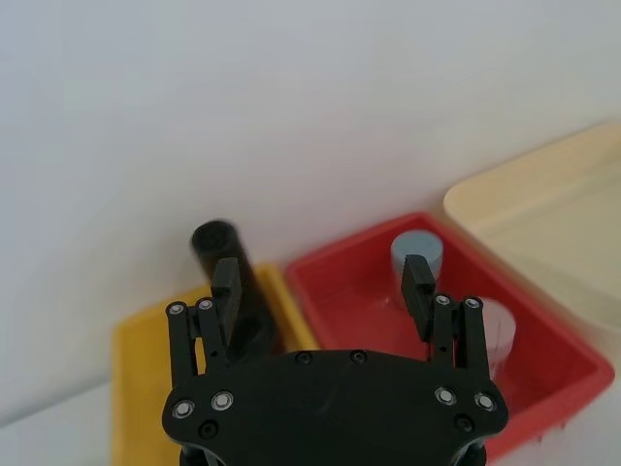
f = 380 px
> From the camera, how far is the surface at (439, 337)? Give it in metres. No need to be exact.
0.14
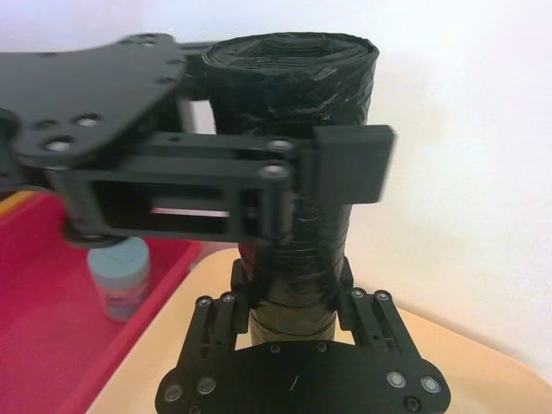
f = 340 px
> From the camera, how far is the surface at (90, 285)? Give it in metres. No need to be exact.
0.35
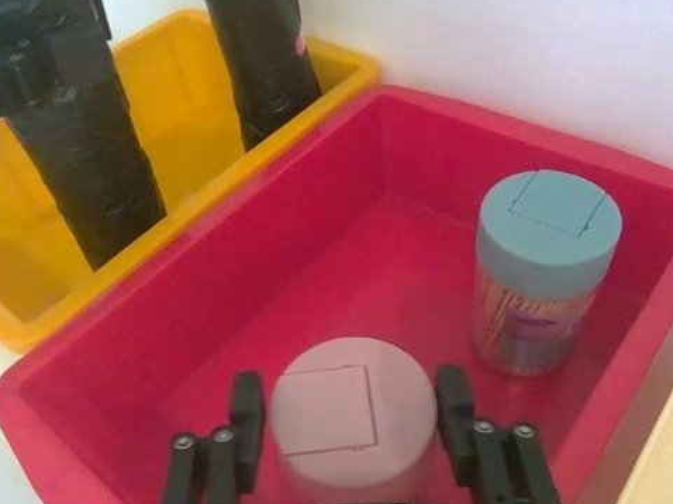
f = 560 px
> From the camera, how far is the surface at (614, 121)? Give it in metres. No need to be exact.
0.26
